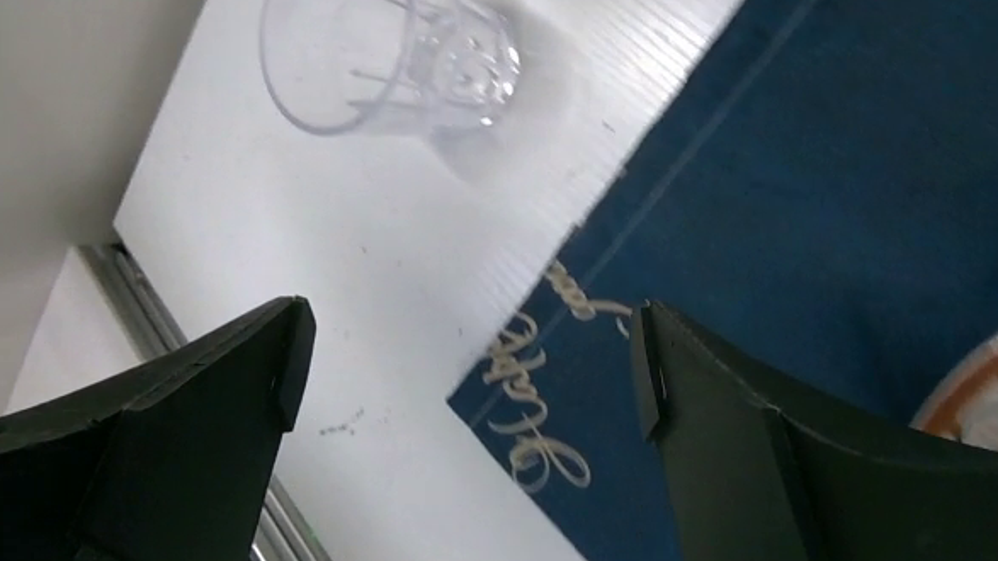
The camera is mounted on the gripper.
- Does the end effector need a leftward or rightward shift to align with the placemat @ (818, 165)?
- It's right for the placemat @ (818, 165).
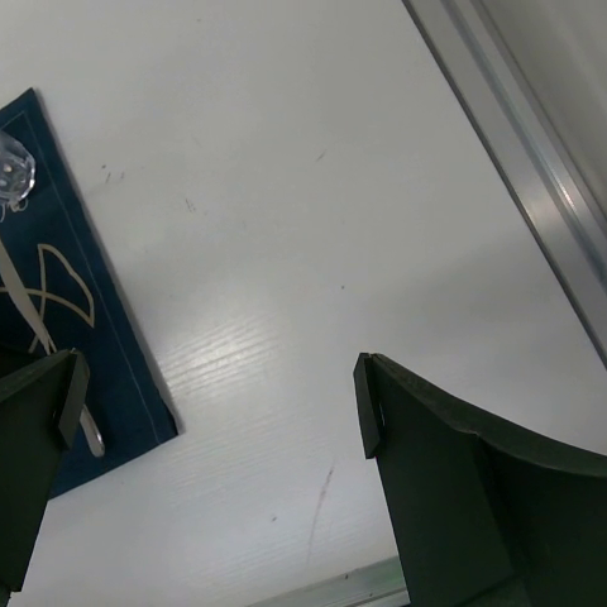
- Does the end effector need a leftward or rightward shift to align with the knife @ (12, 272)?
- It's left for the knife @ (12, 272).
